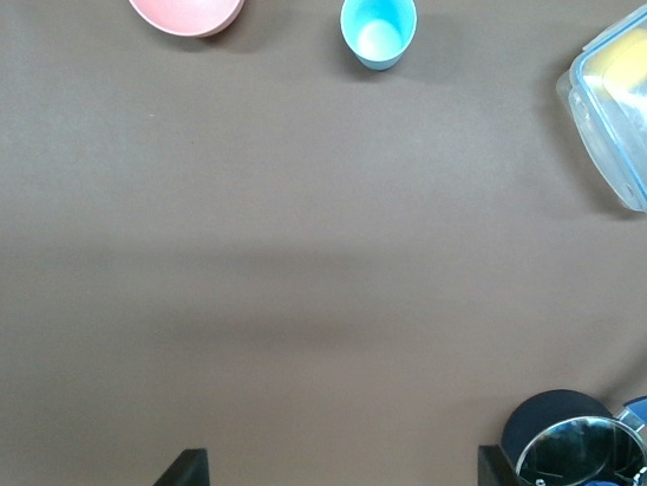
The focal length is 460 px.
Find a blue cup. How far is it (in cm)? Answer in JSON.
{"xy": [377, 26], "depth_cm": 52.0}
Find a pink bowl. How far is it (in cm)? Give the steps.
Pixel: (188, 18)
Endpoints: (143, 18), (234, 18)
Size in the image = 234 − 143 = 91 px
Physical size ≈ 9.7 cm
Distance from the camera = focal length × physical size ÷ size in the image = 460 × 9.7 ÷ 91 = 49.0 cm
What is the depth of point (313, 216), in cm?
57.8
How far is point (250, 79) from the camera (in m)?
0.546
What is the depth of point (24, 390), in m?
0.634
